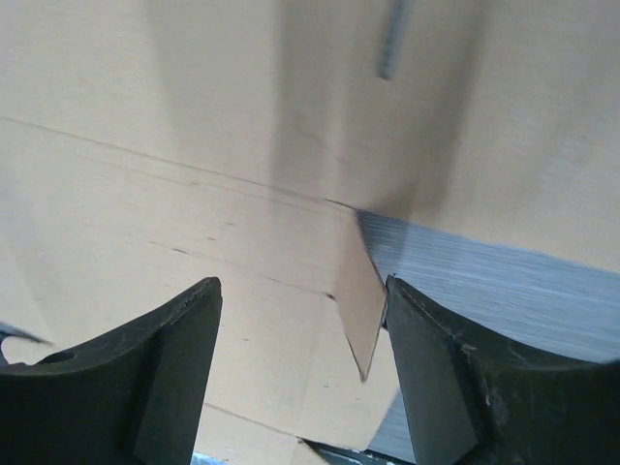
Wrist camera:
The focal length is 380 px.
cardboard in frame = Yes
